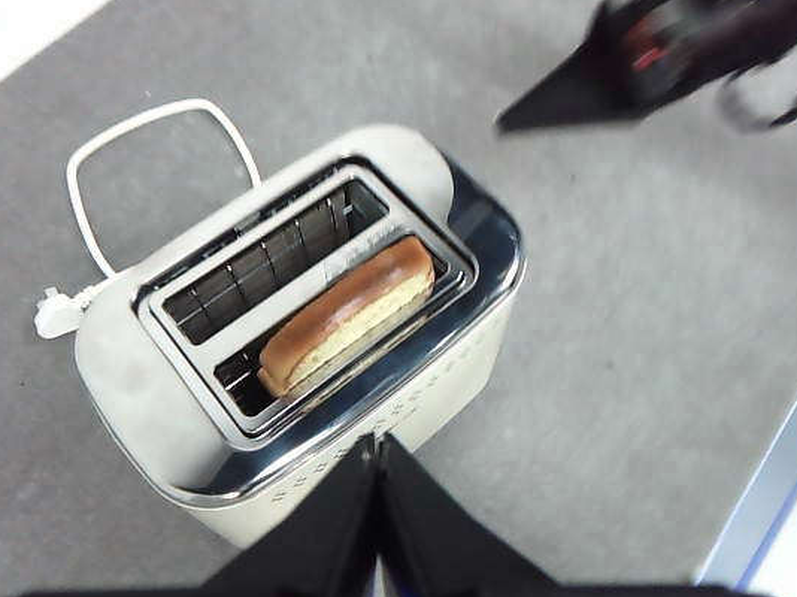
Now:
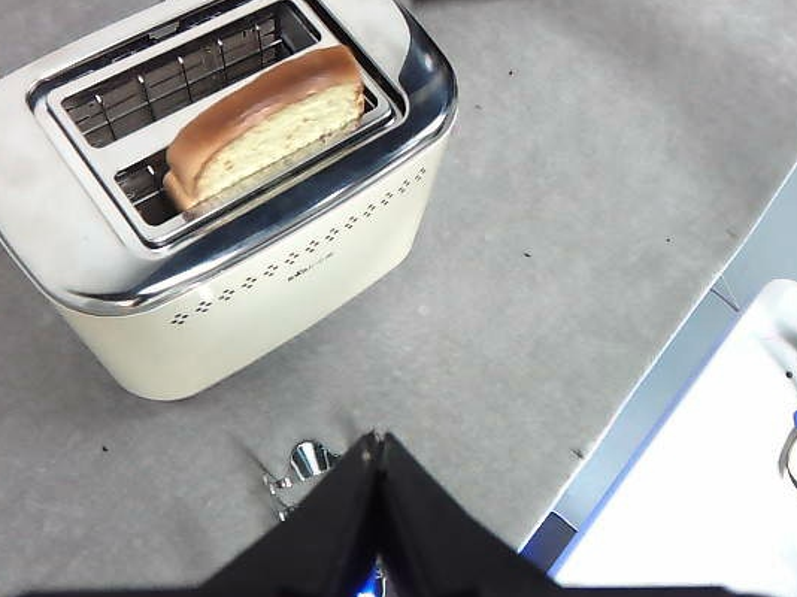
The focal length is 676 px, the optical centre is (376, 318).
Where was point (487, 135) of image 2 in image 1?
[555, 245]
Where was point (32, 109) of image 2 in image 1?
[137, 314]
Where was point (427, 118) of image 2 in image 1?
[499, 275]
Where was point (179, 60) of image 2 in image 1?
[262, 245]
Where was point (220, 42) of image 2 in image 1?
[297, 222]
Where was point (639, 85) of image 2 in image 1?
[706, 177]
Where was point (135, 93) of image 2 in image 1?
[225, 280]
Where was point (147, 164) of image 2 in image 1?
[241, 353]
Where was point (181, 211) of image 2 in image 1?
[275, 398]
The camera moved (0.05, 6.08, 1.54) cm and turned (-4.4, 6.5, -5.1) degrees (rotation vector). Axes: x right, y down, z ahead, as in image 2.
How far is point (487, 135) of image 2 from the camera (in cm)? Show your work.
Same point in image 1: (555, 245)
Lens distortion: small
Without the rotation = (555, 245) rotated by (4.4, -6.5, 5.1) degrees = (484, 207)
Shift in y = 207 - 135 = 72 px
Pixels from centre = 207 - 318 = -111 px
Depth = (focal length * move down - pixels from centre * move ahead) / shift = (676 * 6.08 - (-111) * 1.54) / 72 = (4110.08 - (-170.94)) / 72 = 4281.02 / 72 = 59.5 cm
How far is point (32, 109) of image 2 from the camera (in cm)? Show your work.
Same point in image 1: (137, 314)
Lens distortion: small
Without the rotation = (137, 314) rotated by (4.4, -6.5, 5.1) degrees = (49, 235)
Shift in y = 235 - 109 = 126 px
Pixels from centre = 235 - 318 = -83 px
Depth = (focal length * move down - pixels from centre * move ahead) / shift = (676 * 6.08 - (-83) * 1.54) / 126 = (4110.08 - (-127.82)) / 126 = 4237.9 / 126 = 33.6 cm
